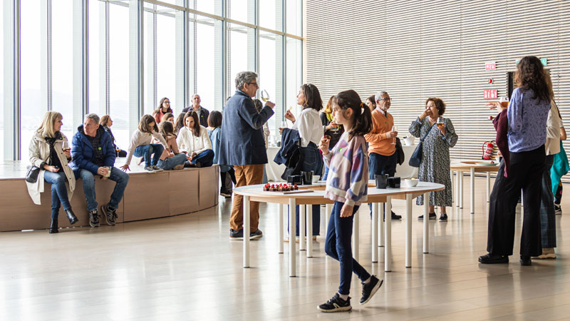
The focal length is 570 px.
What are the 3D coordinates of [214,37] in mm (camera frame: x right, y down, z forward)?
(-1597, -2796, 12977)

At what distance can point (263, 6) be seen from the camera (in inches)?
564

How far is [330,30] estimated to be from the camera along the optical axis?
1534 cm

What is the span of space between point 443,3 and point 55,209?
10.00 meters

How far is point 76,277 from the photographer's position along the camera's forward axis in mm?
4035

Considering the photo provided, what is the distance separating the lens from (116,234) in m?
5.77

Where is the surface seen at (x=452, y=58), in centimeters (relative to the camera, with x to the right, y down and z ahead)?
(373, -226, 1269)

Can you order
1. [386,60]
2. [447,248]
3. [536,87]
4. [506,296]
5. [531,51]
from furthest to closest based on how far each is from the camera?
[386,60]
[531,51]
[447,248]
[536,87]
[506,296]

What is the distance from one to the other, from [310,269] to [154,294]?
4.03 ft

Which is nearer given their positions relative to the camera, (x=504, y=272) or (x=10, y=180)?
(x=504, y=272)

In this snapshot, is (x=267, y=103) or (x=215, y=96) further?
(x=215, y=96)

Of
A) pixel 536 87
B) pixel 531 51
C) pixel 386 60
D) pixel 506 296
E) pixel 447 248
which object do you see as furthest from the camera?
pixel 386 60

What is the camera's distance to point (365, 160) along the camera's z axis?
320 centimetres

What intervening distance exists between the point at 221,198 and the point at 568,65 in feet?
23.5

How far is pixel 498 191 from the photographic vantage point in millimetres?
4484

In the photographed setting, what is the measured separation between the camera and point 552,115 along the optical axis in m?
4.51

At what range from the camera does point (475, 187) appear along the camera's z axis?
404 inches

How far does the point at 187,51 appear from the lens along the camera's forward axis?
40.0 ft

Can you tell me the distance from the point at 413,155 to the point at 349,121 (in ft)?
11.9

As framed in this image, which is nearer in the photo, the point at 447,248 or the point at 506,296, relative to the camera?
the point at 506,296

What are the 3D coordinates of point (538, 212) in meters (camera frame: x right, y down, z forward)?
(1.98, 0.41, 4.45)

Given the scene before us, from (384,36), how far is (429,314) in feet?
38.3

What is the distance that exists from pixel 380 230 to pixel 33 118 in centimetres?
698
